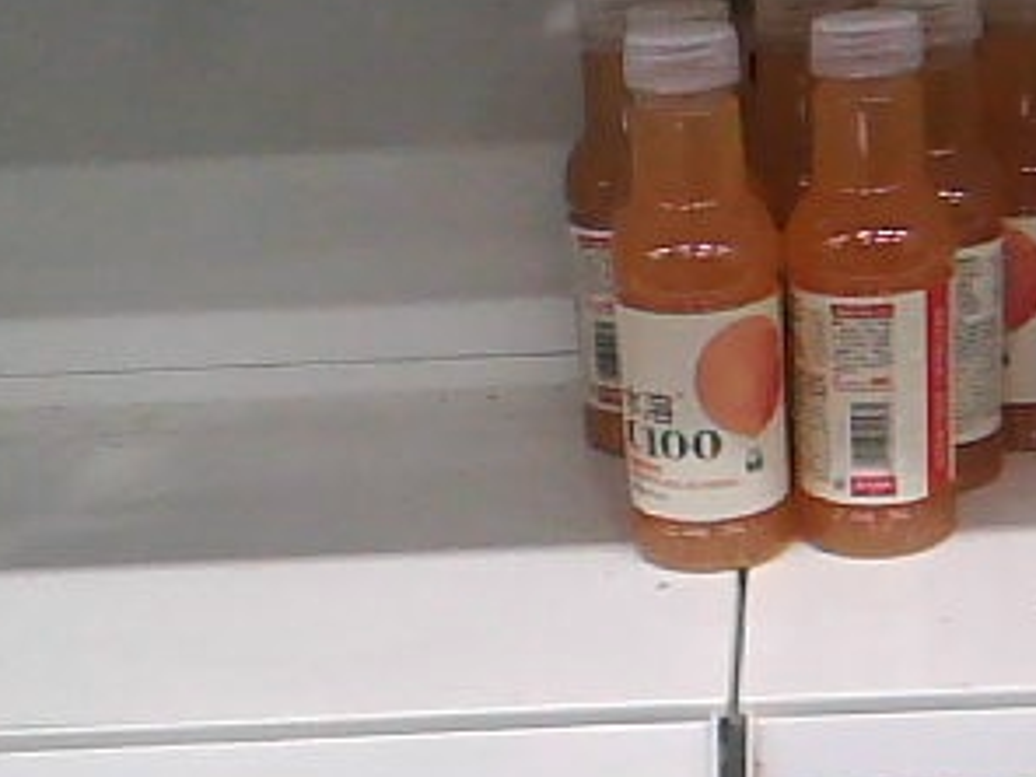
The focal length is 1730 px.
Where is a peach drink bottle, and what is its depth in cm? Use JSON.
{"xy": [691, 243], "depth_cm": 61.5}
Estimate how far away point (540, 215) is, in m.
0.84
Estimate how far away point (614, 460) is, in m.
0.78
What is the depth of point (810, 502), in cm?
67.0
